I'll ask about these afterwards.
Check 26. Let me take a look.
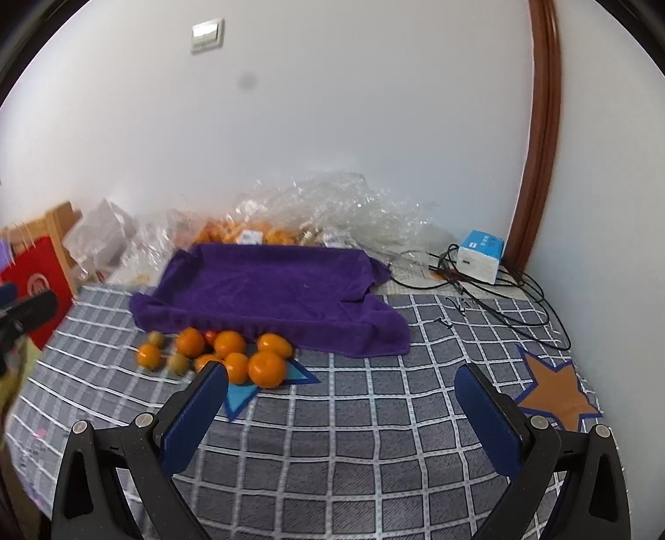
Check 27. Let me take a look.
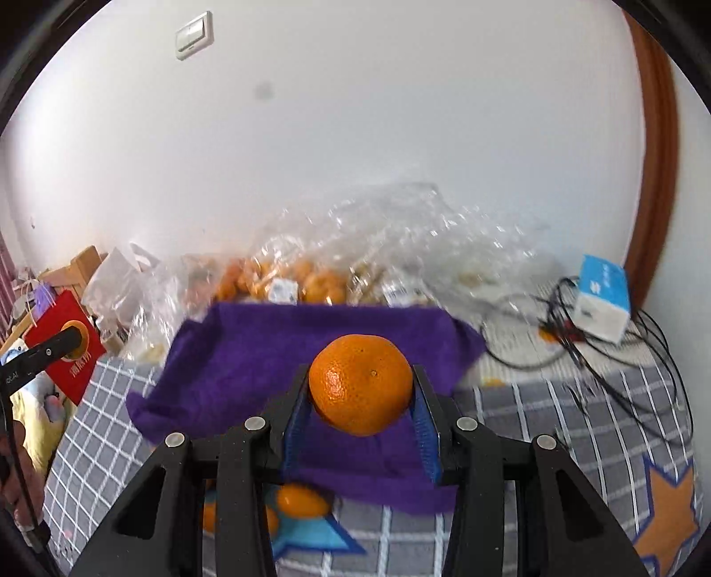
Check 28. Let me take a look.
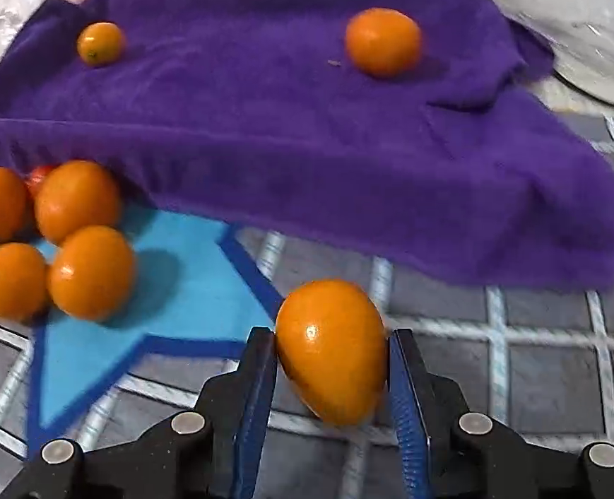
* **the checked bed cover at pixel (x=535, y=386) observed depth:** 12.4 centimeters.
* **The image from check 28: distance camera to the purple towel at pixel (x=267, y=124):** 20.8 centimeters.
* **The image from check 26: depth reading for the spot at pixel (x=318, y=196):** 56.1 centimeters.
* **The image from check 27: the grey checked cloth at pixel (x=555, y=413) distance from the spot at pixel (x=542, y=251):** 29.3 centimeters.
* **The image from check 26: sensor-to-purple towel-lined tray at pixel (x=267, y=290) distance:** 41.4 centimeters.
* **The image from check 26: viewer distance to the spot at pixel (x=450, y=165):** 53.1 centimeters.
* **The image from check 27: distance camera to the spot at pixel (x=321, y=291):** 38.9 centimeters.
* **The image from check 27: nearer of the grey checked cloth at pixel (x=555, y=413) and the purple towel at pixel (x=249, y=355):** The grey checked cloth.
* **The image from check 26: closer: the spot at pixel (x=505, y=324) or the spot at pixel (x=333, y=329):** The spot at pixel (x=333, y=329).
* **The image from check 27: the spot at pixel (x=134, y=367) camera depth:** 30.6 centimeters.
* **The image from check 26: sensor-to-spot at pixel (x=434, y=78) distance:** 43.8 centimeters.
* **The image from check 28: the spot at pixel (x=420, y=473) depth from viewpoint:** 7.2 centimeters.
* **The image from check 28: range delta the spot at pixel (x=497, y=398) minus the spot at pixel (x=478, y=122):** -6.8 centimeters.
